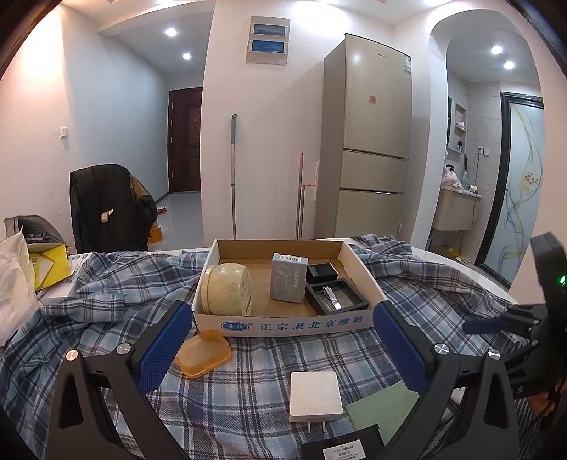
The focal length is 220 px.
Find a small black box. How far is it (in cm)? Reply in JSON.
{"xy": [321, 272], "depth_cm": 32.2}
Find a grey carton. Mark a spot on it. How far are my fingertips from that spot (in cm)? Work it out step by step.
Where the fingertips would meet: pixel (282, 295), depth ≈ 13.1 cm
Grey carton: pixel (289, 281), depth ≈ 28.9 cm
Forward = object depth − fingertip depth = 28.9 − 13.1 = 15.8 cm
Right of the fingertips ≈ 0.8 cm
Down from the fingertips ≈ 2.3 cm
Distance = √(forward² + right² + down²) = √(15.8² + 0.8² + 2.3²) = 16.0 cm
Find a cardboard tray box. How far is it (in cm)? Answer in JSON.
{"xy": [284, 327], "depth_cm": 23.1}
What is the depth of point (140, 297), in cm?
26.0
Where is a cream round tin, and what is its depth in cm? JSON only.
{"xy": [227, 290], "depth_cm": 22.0}
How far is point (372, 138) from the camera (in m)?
1.165
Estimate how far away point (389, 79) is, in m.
0.993
